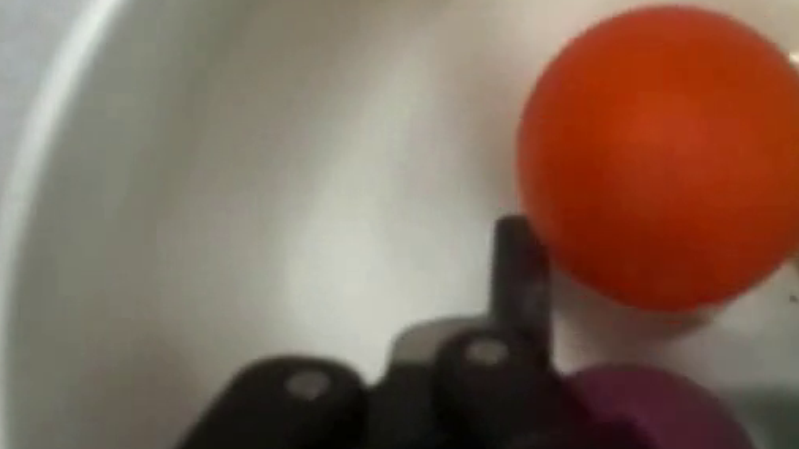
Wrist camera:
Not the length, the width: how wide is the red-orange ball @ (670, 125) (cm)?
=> I'd estimate 4.0 centimeters.
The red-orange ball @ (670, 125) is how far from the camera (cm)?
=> 14.3 centimeters.
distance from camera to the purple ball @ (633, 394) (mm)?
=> About 163 millimeters.
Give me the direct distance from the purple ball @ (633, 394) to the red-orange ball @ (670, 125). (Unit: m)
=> Roughly 0.043 meters.
